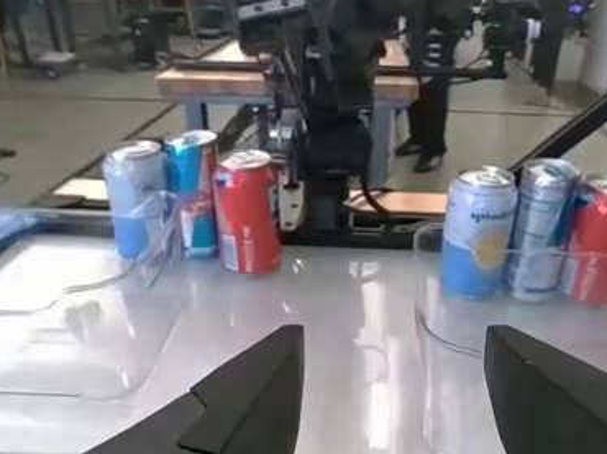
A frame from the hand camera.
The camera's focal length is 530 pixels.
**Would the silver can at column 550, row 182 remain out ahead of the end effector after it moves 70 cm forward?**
no

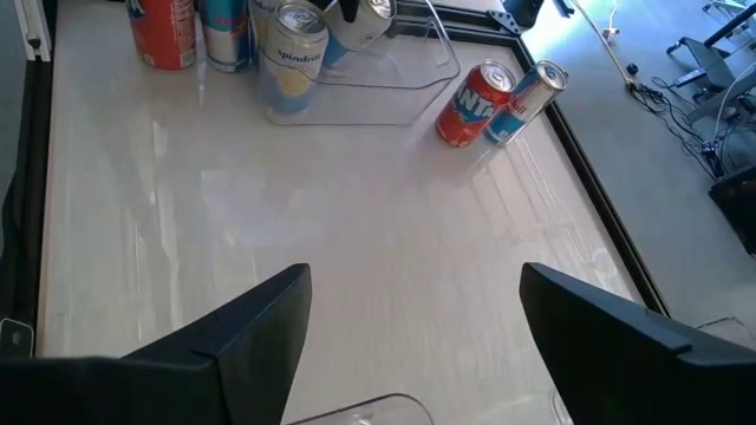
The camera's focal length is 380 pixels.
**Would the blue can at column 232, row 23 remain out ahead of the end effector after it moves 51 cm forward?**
no

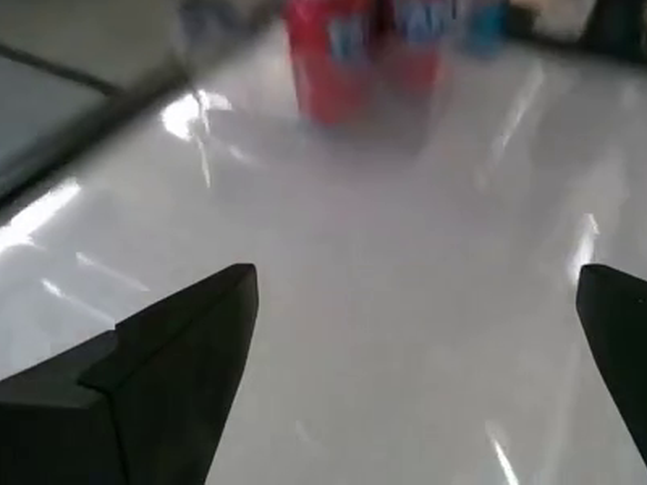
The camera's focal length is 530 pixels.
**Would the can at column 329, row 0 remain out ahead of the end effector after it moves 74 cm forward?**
no

